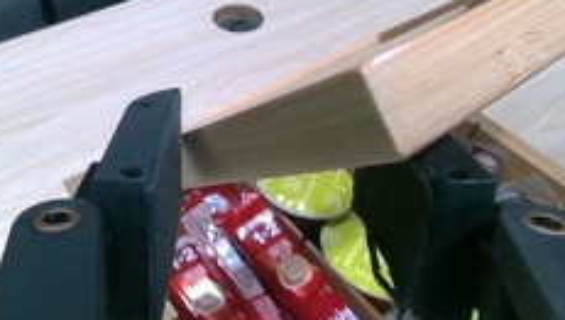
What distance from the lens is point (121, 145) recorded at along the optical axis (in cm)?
8.3

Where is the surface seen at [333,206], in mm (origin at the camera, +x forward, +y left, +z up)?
(271, -25, -22)

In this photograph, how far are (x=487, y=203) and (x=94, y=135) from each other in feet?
1.149

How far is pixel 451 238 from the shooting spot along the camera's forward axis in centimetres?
8.0

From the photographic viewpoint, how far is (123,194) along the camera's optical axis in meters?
0.074

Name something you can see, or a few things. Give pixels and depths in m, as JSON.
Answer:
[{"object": "wooden lid", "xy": [492, 47], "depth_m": 0.081}]

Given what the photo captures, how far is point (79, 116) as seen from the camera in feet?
1.296

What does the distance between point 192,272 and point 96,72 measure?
0.258m

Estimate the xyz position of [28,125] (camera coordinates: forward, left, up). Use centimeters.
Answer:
(38.2, 19.2, 2.5)

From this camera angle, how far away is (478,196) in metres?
0.078

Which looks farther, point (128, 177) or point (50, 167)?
point (50, 167)

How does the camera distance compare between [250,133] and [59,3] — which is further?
[59,3]

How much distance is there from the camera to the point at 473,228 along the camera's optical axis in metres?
0.079

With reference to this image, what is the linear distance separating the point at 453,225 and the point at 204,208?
200 mm

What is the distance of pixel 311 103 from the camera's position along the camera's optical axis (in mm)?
79

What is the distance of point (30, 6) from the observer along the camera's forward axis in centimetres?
155.7

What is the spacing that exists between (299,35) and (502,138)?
235 mm

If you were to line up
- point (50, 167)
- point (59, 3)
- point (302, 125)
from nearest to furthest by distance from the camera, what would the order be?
point (302, 125) → point (50, 167) → point (59, 3)
